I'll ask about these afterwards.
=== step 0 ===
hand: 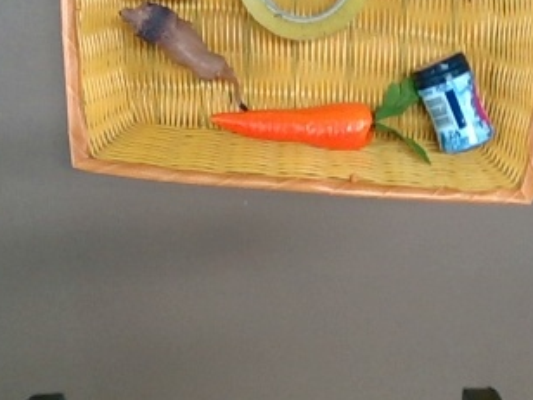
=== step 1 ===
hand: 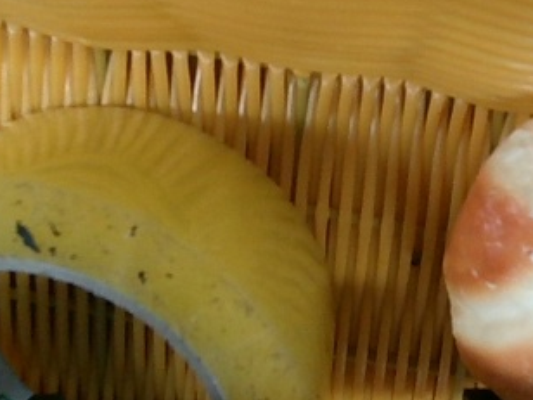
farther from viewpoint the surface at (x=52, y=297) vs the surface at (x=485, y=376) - the surface at (x=52, y=297)
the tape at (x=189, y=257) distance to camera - 11.6cm
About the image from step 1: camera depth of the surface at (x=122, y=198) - 11.8cm
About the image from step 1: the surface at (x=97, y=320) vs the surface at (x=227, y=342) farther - the surface at (x=97, y=320)
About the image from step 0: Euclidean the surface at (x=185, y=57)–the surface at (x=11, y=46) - 17.9cm
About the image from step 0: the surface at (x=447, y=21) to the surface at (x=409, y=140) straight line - 11.0cm
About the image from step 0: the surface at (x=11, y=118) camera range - 63.2cm
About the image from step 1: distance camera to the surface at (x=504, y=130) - 14.3cm
